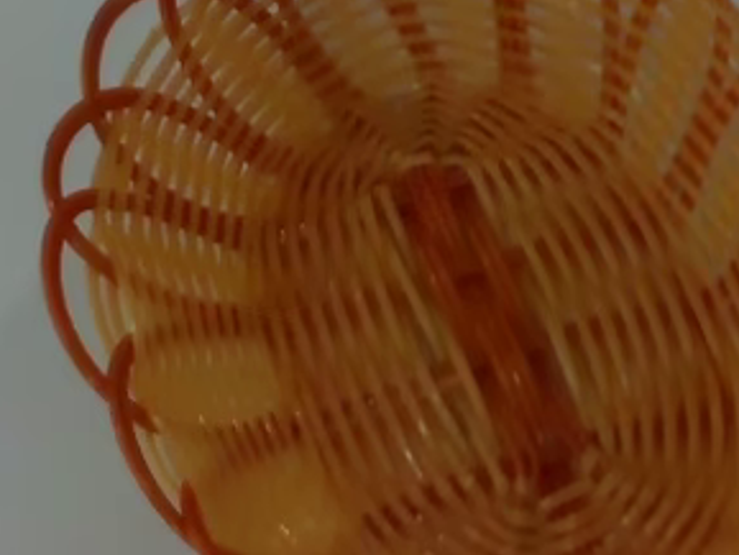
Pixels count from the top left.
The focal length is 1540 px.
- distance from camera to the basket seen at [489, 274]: 11.4 inches.
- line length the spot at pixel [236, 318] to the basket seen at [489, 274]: 1.9 inches.
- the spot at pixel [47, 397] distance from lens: 12.9 inches.
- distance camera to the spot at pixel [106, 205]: 11.2 inches.
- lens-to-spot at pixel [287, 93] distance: 12.6 inches.
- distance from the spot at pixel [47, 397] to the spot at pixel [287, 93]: 3.2 inches.
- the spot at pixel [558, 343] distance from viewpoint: 11.0 inches.
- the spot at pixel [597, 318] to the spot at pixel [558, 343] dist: 0.4 inches.
